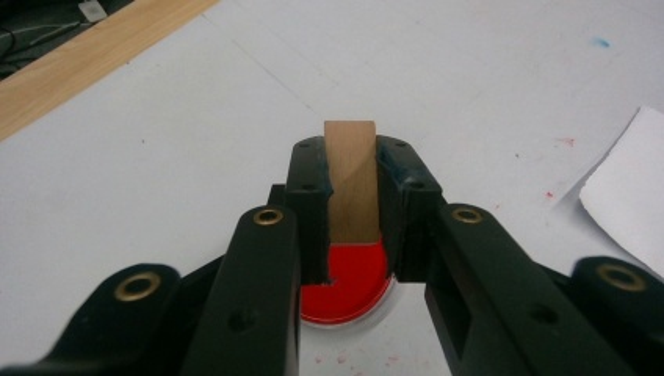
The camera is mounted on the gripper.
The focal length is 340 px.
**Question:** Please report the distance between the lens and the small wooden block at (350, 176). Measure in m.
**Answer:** The small wooden block at (350, 176) sits 0.106 m from the camera.

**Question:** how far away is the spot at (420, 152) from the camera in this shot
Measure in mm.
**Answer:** The spot at (420, 152) appears at a camera distance of 233 mm.

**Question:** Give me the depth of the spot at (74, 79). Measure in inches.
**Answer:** The range from the camera to the spot at (74, 79) is 12.4 in.

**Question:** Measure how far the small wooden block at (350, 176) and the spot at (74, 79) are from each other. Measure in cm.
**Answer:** The distance separating the small wooden block at (350, 176) and the spot at (74, 79) is roughly 33.8 cm.

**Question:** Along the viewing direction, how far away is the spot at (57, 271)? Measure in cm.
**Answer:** The spot at (57, 271) lies at roughly 22.3 cm from the camera.

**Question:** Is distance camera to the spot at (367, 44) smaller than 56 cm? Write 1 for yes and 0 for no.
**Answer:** 1

